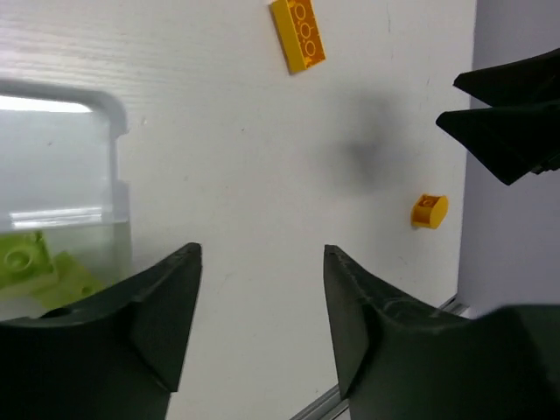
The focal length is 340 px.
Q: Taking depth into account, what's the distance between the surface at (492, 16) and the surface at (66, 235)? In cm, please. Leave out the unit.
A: 77.7
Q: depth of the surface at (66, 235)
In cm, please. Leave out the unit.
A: 22.9
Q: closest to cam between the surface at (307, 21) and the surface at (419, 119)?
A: surface at (307, 21)
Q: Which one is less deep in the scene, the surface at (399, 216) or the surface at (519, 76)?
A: surface at (519, 76)
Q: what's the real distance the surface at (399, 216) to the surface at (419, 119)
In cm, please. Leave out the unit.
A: 15.0
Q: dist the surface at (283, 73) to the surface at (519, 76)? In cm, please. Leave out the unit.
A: 21.7
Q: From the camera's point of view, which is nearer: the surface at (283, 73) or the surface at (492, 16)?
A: surface at (283, 73)
